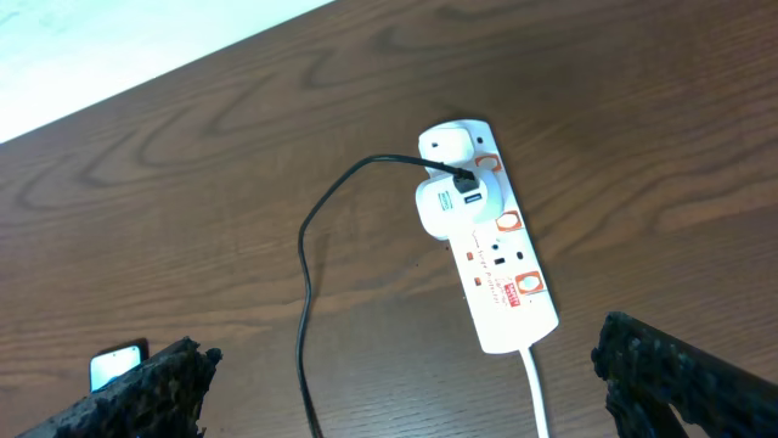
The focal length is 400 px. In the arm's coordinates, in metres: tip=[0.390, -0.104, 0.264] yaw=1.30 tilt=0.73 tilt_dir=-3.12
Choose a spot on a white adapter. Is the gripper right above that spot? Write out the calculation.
White adapter: at (474, 218)
Where the gripper would land: (463, 334)
Offset right in the picture ~ 0.016 m
Offset up in the picture ~ 0.091 m
Picture right, in the arm's axes = (cos(yaw), sin(yaw)) = (cos(1.30), sin(1.30)) = (0.267, 0.964)
Picture up, in the arm's axes = (-sin(yaw), cos(yaw)) = (-0.964, 0.267)
Move = offset right * picture right + offset up * picture up = 0.016 * (0.267, 0.964) + 0.091 * (-0.964, 0.267) = (-0.083, 0.040) m
Goal = tip + move = (0.390, -0.104) + (-0.083, 0.040) = (0.307, -0.064) m
Length of the move = sqrt((-0.083)**2 + 0.040**2) = 0.092 m
Lined up (within 0.02 m)? 0.092 >= 0.02, so no
